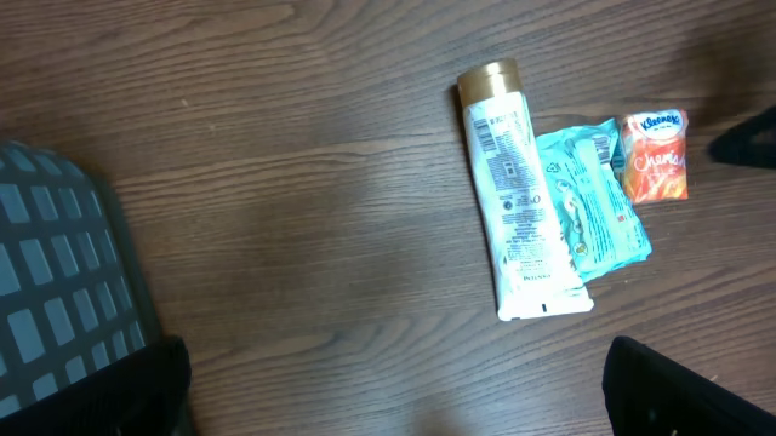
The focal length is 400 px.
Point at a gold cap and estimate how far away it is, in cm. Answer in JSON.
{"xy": [489, 80], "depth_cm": 29.5}
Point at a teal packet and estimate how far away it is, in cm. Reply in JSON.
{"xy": [604, 231], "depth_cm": 31.9}
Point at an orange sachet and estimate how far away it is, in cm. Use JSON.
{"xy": [652, 177], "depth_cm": 31.3}
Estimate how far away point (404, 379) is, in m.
0.36
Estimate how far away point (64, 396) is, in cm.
6.4
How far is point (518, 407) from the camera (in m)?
0.36
